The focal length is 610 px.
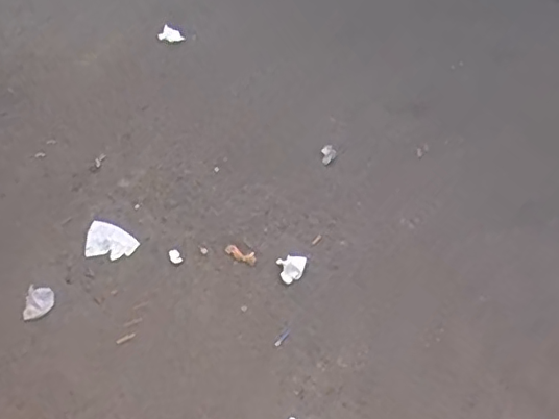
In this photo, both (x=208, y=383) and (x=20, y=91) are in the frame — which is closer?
(x=208, y=383)

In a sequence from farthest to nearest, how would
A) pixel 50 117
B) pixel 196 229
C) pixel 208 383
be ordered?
pixel 50 117 > pixel 196 229 > pixel 208 383

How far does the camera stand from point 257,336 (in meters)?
1.393

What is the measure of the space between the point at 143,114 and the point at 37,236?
493mm

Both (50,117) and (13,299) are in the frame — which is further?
(50,117)

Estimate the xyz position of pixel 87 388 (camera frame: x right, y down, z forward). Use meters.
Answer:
(-0.414, 0.385, 1.296)

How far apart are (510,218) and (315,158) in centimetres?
58.9

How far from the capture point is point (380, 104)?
1955 mm

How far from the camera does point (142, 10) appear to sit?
1.945 m

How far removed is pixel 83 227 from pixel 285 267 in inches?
20.63

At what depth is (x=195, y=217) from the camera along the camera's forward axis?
5.203ft

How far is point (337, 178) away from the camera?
1.721 m

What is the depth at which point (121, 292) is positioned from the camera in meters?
1.429

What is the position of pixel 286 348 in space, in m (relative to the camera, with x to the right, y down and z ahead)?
(0.015, 0.315, 1.381)

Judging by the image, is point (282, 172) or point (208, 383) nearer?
point (208, 383)

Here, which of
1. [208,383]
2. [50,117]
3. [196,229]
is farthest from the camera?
[50,117]

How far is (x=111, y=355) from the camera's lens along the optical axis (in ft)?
4.396

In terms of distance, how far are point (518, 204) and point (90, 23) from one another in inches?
54.85

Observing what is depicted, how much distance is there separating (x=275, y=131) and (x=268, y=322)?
605 mm

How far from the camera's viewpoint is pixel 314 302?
1.471 m

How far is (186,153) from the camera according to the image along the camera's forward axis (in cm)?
170.8

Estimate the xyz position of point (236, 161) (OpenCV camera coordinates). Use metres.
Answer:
(-0.122, -0.136, 1.707)

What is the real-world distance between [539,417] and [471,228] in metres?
0.645
